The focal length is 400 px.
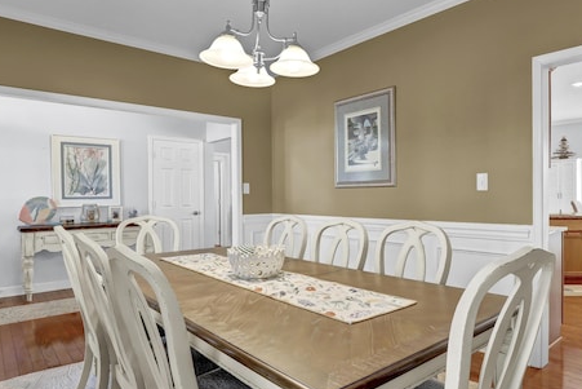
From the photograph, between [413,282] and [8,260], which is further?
[8,260]

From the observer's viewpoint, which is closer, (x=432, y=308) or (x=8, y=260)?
(x=432, y=308)

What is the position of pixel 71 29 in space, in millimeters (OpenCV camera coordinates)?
(-1823, -1389, 3554)

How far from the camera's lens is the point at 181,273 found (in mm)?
2150

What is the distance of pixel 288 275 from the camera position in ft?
6.55

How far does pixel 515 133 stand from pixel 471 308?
2118 millimetres

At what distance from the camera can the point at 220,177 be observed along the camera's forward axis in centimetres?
793

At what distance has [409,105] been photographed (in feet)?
10.6

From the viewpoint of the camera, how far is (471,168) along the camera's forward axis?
278cm

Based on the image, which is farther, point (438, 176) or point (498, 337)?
point (438, 176)

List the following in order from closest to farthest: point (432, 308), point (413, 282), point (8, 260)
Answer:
point (432, 308)
point (413, 282)
point (8, 260)

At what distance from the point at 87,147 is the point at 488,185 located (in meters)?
4.79

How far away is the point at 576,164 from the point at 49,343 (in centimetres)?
891

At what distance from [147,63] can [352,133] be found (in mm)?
2065

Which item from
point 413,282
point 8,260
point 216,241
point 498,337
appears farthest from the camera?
point 216,241

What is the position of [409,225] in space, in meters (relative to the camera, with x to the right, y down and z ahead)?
(0.65, 0.17, 2.11)

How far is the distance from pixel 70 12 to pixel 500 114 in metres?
3.37

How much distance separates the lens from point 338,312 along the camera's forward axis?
137cm

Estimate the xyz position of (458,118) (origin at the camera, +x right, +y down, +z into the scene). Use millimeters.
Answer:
(1265, -571, 2861)

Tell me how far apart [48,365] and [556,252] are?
3660 millimetres

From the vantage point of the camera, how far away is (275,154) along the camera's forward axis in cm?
471

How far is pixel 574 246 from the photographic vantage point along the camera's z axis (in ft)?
15.8

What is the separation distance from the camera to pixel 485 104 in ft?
8.81
